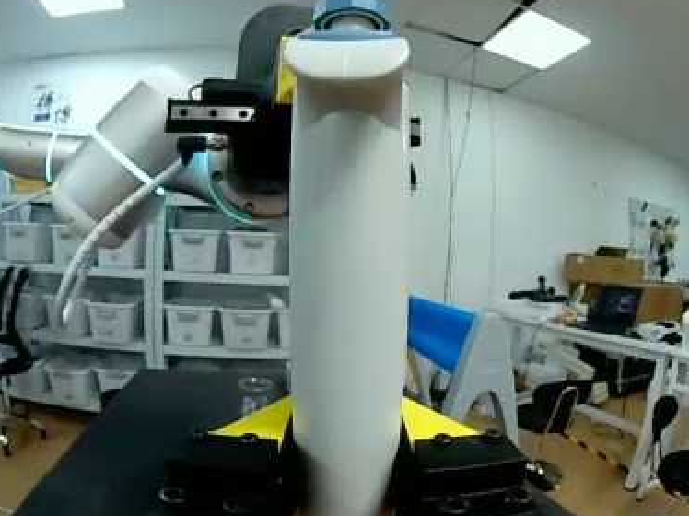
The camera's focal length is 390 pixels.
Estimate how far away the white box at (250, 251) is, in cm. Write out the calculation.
Real size ~ 25.8 cm
Edge pixels: (229, 251), (275, 251)
Apparent size = 275 - 229 = 46 px
Distance = focal length * real size / apparent size = 390 * 25.8 / 46 = 218.7 cm
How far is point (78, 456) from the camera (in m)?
0.432
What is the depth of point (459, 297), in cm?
296.1
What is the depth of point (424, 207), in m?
2.897
